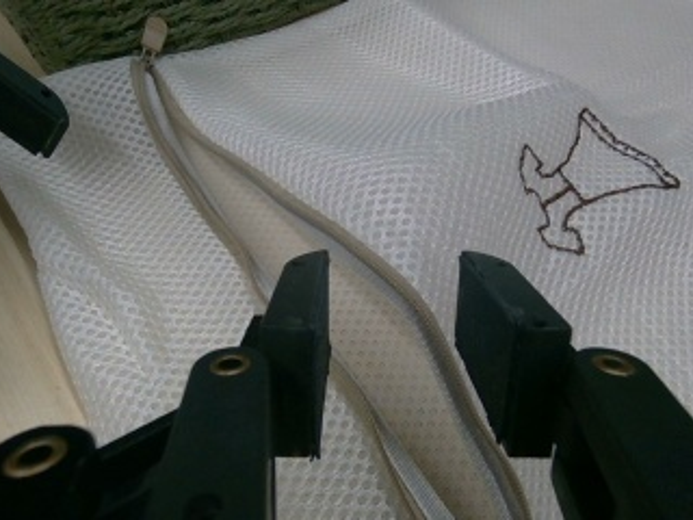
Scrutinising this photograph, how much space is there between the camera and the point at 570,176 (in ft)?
0.62

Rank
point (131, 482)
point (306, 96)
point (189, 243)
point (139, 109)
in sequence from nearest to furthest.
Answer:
point (131, 482) → point (189, 243) → point (139, 109) → point (306, 96)

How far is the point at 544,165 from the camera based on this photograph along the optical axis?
18.5cm

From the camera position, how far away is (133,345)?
0.16 metres

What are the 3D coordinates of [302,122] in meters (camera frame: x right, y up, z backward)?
(-0.020, 0.062, -0.213)

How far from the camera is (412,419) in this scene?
14.8 cm

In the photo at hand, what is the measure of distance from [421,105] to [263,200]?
3.74 inches

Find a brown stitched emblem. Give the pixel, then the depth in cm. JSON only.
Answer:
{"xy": [590, 180], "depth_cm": 19.1}

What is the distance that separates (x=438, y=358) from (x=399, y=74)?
0.17 metres

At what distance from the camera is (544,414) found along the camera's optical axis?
75mm

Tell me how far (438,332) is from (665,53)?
0.26 meters

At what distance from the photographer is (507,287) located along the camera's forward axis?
85 millimetres

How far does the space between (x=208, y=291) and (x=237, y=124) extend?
73mm

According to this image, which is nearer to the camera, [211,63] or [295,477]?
[295,477]

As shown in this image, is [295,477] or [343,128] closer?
[295,477]

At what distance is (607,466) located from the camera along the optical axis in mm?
56

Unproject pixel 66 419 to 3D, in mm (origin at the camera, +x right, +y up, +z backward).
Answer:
(-91, -52, -153)

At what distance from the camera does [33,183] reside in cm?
19.2
